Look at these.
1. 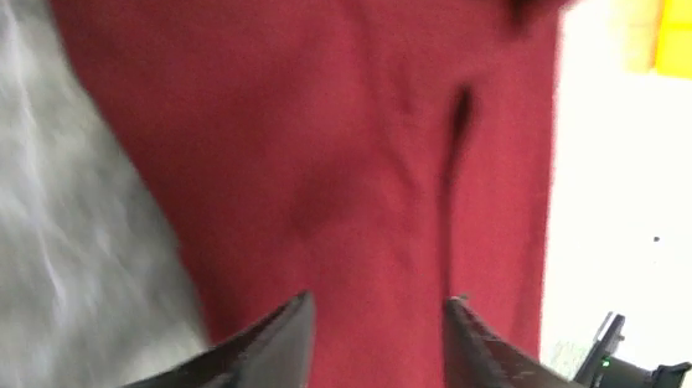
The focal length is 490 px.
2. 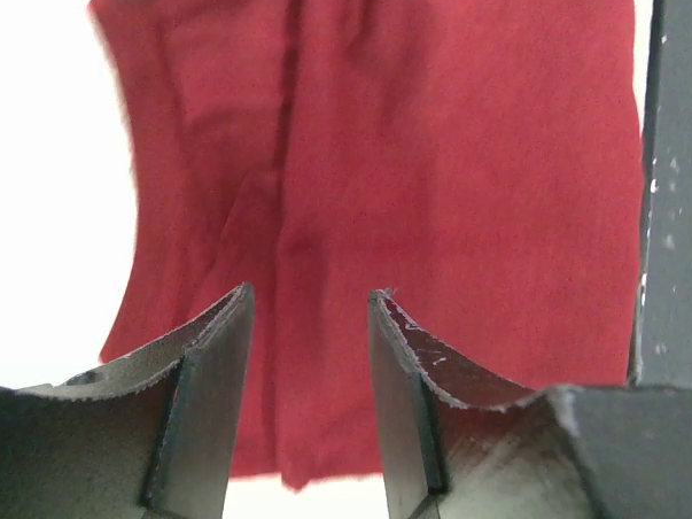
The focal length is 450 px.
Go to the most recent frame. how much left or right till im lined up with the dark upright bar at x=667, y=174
I'd say 0.194 m to the right.
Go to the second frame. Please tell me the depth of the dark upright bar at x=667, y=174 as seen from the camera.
Its depth is about 0.247 m.
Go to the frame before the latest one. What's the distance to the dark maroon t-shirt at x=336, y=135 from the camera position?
Somewhere near 0.161 m.
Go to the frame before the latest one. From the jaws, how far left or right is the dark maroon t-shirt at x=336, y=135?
About 0.014 m to the left.
